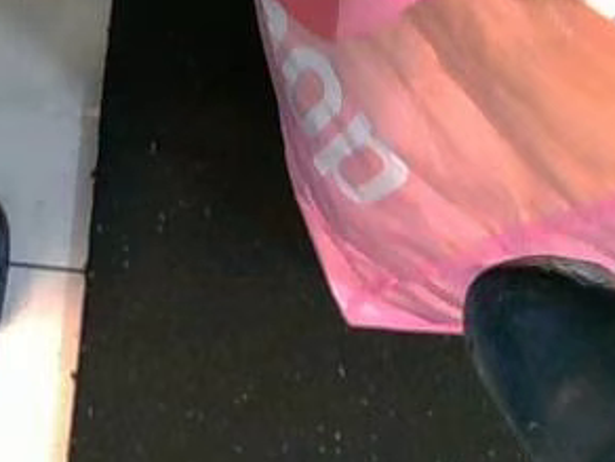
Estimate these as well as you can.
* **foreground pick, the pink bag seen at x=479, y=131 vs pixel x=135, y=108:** pink bag seen at x=479, y=131
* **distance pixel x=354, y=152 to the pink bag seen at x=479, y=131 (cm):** 7.1
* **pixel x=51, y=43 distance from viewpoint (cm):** 56.7
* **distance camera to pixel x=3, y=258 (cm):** 57.5
